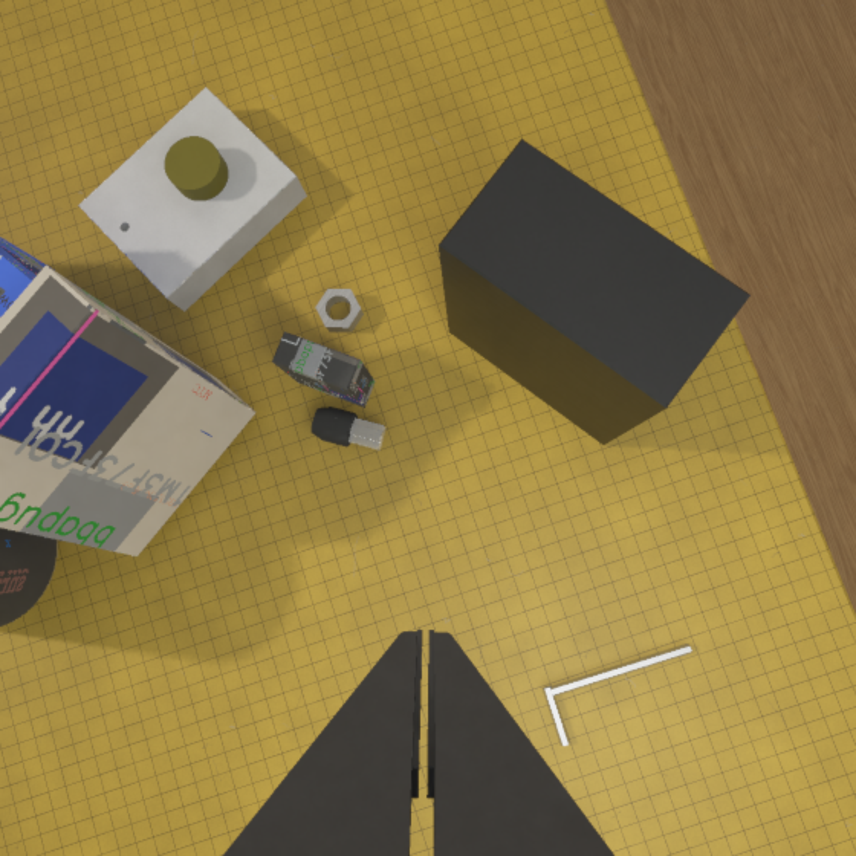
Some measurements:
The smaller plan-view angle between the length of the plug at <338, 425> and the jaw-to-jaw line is 14 deg.
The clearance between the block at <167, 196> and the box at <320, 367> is 6 cm.
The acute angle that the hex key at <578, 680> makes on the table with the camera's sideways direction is 18 deg.
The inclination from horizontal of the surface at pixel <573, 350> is 89 deg.
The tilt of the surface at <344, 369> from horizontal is 1 deg.
